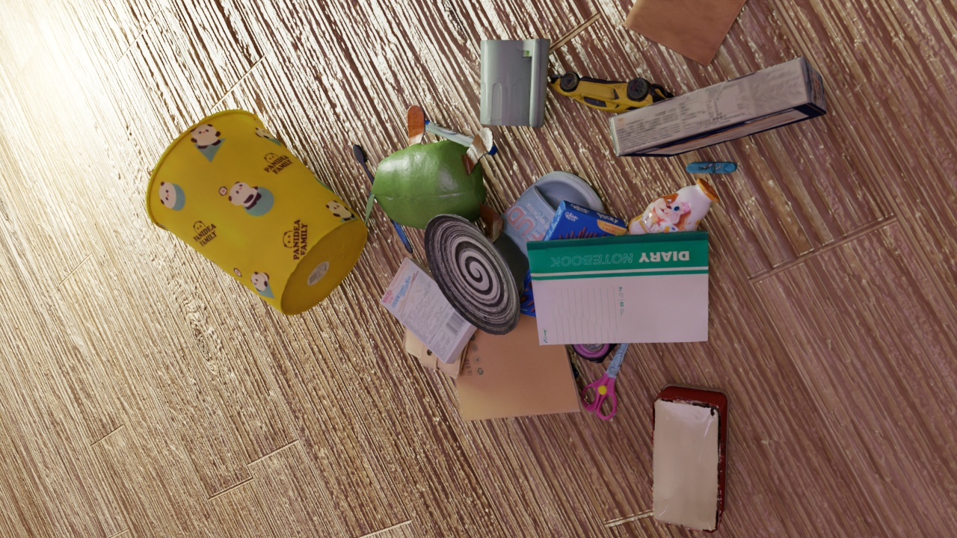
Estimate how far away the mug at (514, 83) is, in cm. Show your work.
Edges: (514, 40), (514, 126)
True size parallel to the image plane ≈ 10.7 cm
Size in the image = 126 − 40 = 86 px
Focal length ≈ 690 px
Depth = focal length × true size / size in the image = 690 × 10.7 / 86 = 85.8 cm
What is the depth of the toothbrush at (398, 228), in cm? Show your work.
Edges: (354, 144), (413, 250)
True size parallel to the image plane ≈ 18.7 cm
Size in the image = √((413 − 354)² + (250 − 144)²) = 121 px
Depth = focal length × true size / size in the image = 690 × 18.7 / 121 = 106.6 cm
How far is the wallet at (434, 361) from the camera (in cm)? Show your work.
Edges: (404, 340), (465, 352)
True size parallel to the image plane ≈ 9.5 cm
Size in the image = √((465 − 404)² + (352 − 340)²) = 62 px
Depth = focal length × true size / size in the image = 690 × 9.5 / 62 = 105.7 cm
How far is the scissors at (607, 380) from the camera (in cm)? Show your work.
Edges: (620, 343), (606, 420)
True size parallel to the image plane ≈ 10.4 cm
Size in the image = √((620 − 606)² + (420 − 343)²) = 78 px
Depth = focal length × true size / size in the image = 690 × 10.4 / 78 = 92.0 cm
